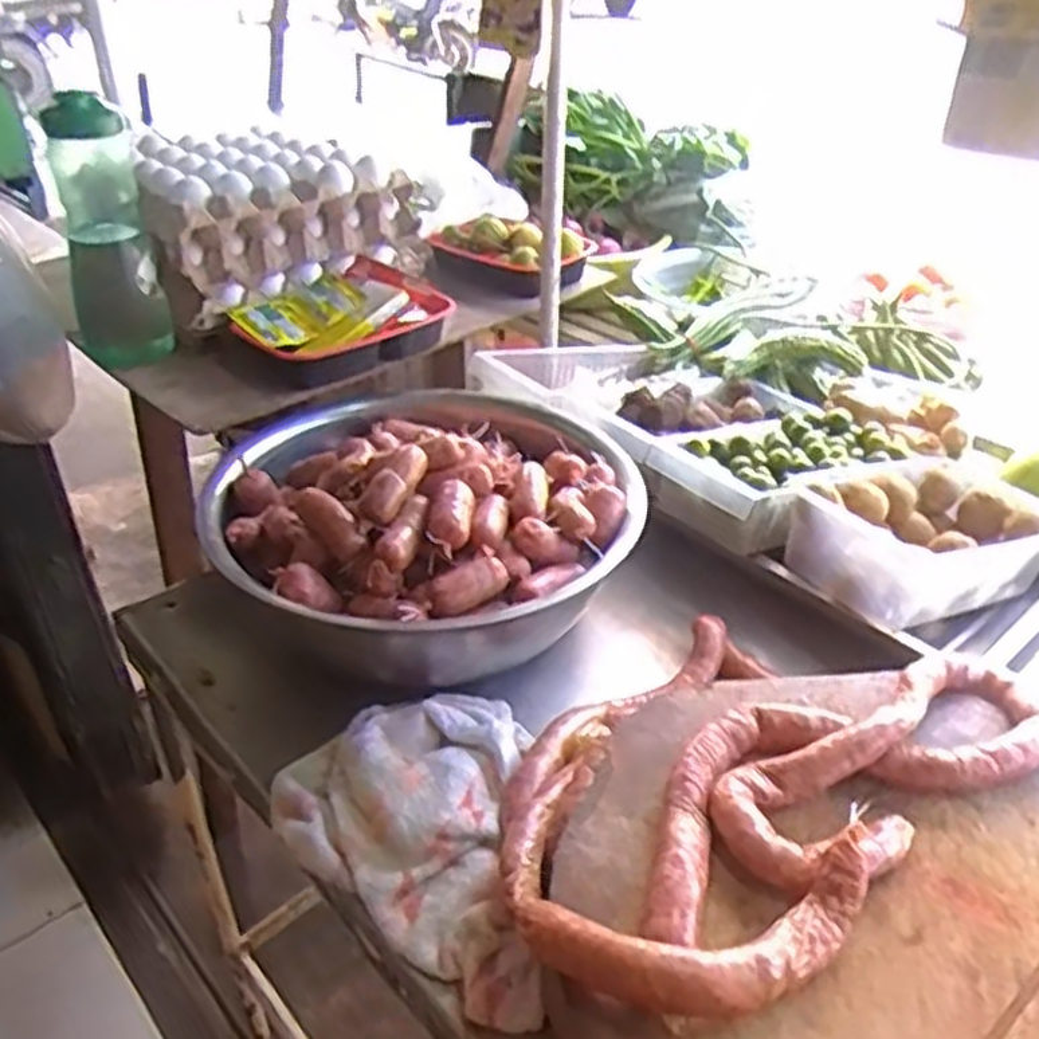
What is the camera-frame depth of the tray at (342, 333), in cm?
99.0
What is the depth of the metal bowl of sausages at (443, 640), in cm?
82.6
